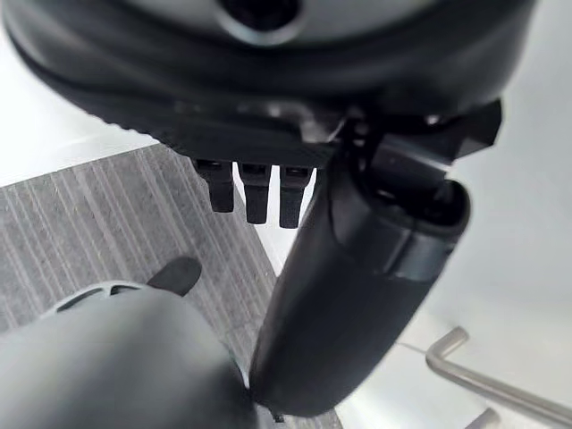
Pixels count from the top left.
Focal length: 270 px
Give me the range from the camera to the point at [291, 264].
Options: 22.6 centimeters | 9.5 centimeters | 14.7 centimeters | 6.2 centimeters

6.2 centimeters

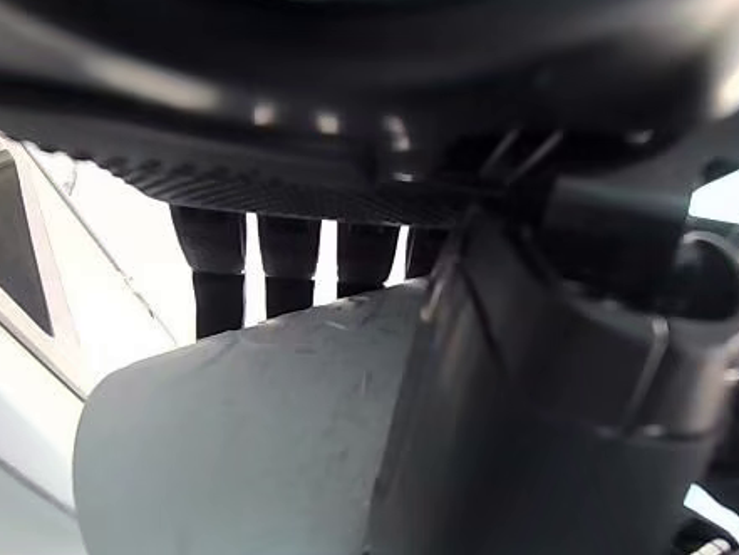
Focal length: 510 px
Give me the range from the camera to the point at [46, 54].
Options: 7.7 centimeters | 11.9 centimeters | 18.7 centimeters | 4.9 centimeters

4.9 centimeters

